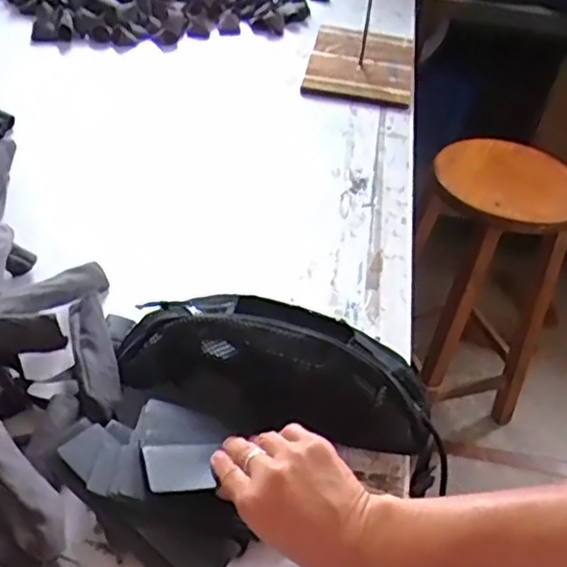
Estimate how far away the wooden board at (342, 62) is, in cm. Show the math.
Endpoints: (308, 58), (413, 75)
Physical span ≈ 18.6 cm
Apparent span = √((413 − 308)² + (75 − 58)²) = 106 px
Focal length ≈ 670 px
Distance from the camera = focal length × physical span ÷ apparent span = 670 × 18.6 ÷ 106 = 117.6 cm
